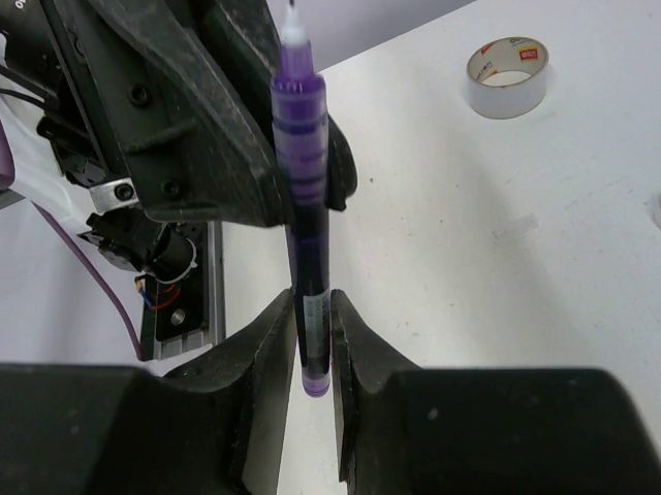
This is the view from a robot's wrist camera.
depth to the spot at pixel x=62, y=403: 3.2 cm
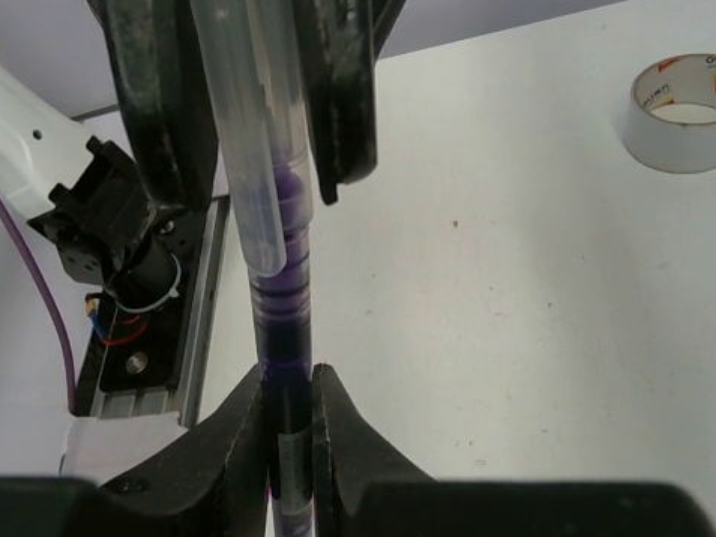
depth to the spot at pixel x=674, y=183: 46.3 cm
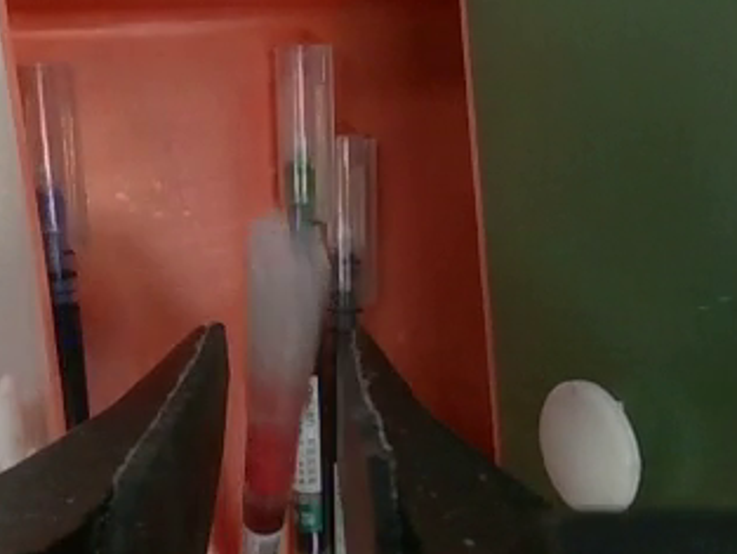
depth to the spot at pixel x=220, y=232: 22.9 cm
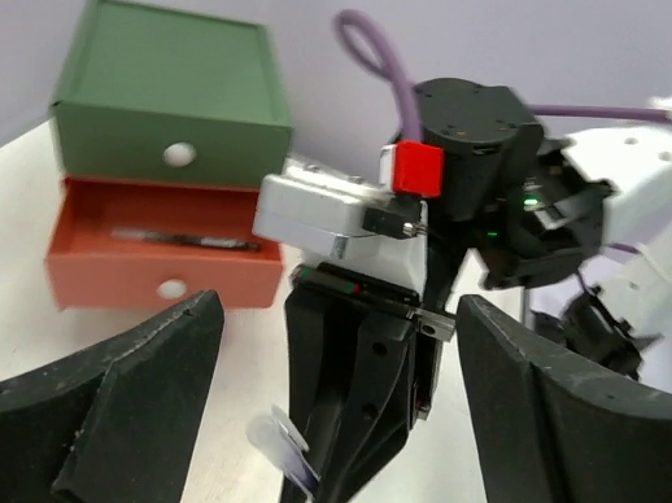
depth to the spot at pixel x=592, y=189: 29.2 cm
